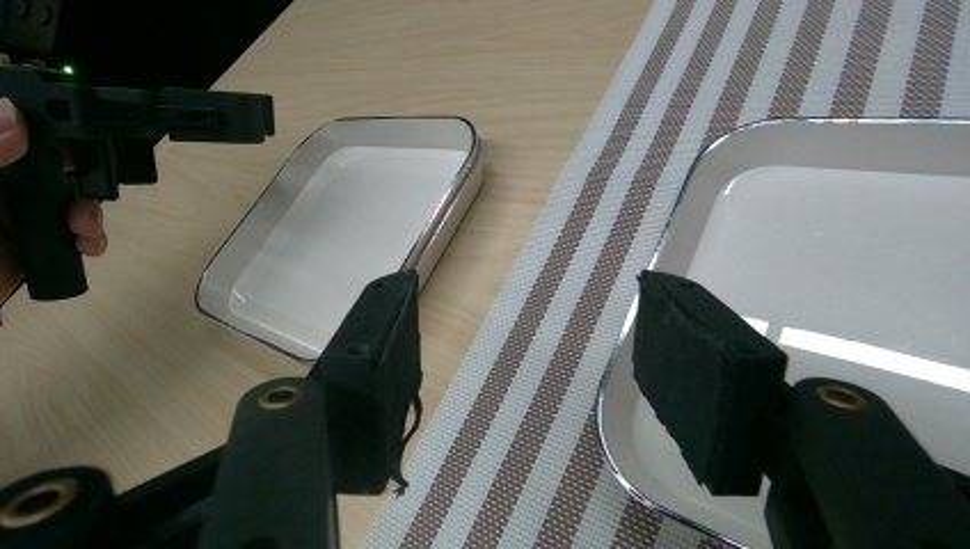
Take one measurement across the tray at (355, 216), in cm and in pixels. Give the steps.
Physical size ≈ 15.6 cm
Opposite edges: (265, 341), (434, 116)
Size in the image = √((434 - 265)² + (341 - 116)²) = 281 px
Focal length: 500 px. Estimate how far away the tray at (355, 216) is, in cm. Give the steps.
Distance from the camera = focal length · physical size / size in the image = 500 · 15.6 / 281 = 27.8 cm
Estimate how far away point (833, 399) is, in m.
0.067
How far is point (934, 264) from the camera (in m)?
0.157
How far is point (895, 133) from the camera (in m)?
0.171
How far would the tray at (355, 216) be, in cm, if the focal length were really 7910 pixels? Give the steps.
Distance from the camera = focal length · physical size / size in the image = 7910 · 15.6 / 281 = 439.1 cm
